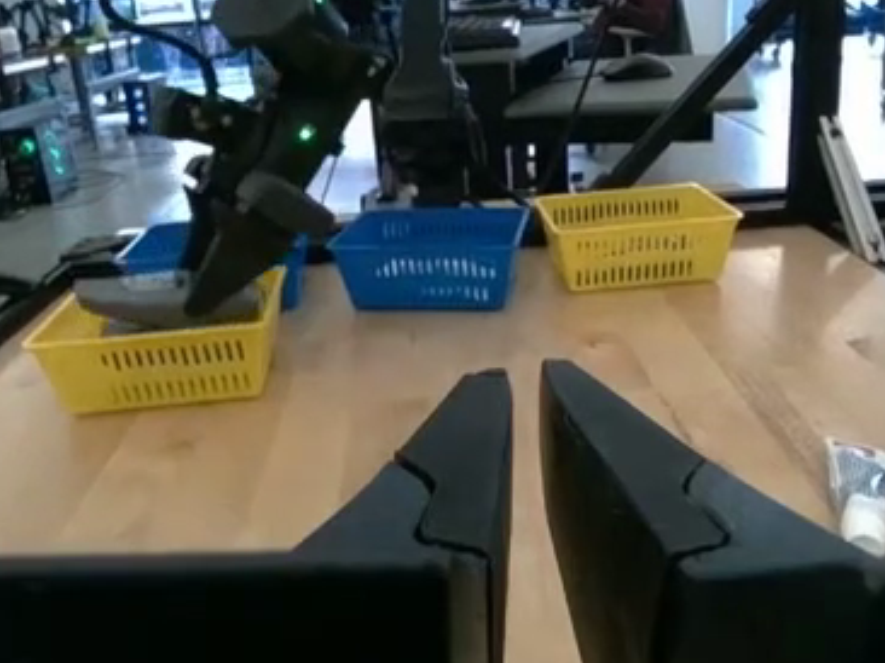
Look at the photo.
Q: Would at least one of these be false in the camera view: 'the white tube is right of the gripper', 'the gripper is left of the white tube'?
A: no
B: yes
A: A
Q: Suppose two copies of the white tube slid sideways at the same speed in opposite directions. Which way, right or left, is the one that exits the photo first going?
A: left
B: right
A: B
